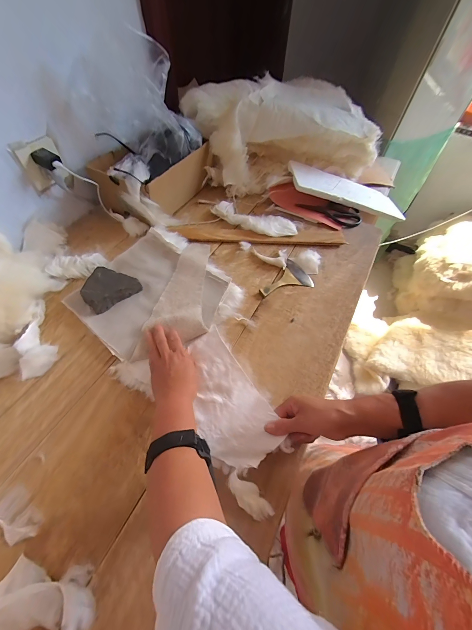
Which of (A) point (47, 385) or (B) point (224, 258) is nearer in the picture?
(A) point (47, 385)

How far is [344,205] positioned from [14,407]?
915 mm

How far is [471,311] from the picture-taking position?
4.677 feet

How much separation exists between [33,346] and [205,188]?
63.0 centimetres

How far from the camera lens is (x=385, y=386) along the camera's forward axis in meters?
1.336

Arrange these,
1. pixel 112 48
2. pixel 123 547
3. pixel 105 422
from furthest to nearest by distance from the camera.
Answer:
pixel 112 48
pixel 105 422
pixel 123 547

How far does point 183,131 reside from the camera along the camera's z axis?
650mm

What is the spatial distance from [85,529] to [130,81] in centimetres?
82.5

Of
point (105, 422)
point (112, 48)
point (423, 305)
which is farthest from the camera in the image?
point (423, 305)

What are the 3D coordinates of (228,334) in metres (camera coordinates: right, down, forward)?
(-0.014, 0.038, 0.513)

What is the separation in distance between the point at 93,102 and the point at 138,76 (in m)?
0.125

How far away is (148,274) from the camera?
0.597 metres

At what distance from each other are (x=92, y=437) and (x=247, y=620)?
36.2 cm

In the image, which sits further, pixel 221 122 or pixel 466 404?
pixel 221 122

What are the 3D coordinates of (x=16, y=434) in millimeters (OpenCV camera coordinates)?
(-358, 194, 422)

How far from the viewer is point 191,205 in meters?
0.756

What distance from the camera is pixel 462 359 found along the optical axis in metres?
1.273

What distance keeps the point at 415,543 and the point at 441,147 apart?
1.914m

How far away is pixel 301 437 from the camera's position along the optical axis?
14.81 inches

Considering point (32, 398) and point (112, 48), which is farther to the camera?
point (112, 48)

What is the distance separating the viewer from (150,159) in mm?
665

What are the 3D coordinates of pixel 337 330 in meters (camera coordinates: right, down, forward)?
(0.218, 0.032, 0.542)

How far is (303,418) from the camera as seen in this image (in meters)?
0.368
